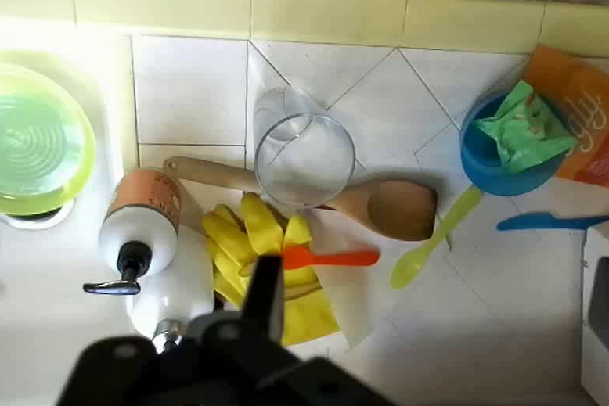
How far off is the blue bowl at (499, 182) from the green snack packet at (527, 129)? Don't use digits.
Three inches
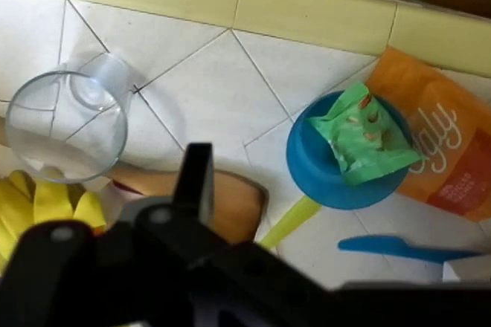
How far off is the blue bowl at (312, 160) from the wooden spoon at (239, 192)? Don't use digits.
Three inches
